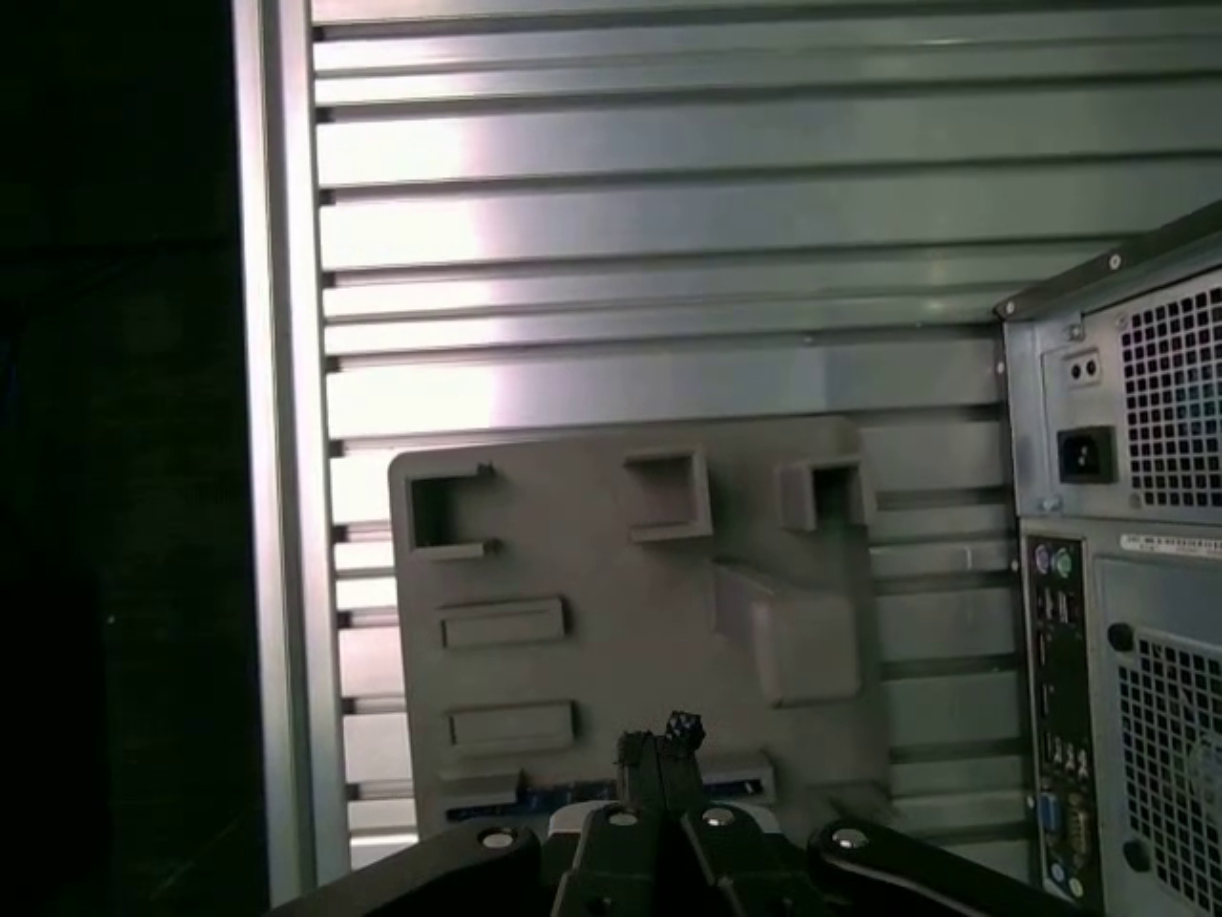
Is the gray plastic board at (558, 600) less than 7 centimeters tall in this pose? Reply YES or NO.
NO
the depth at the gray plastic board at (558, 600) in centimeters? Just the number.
33
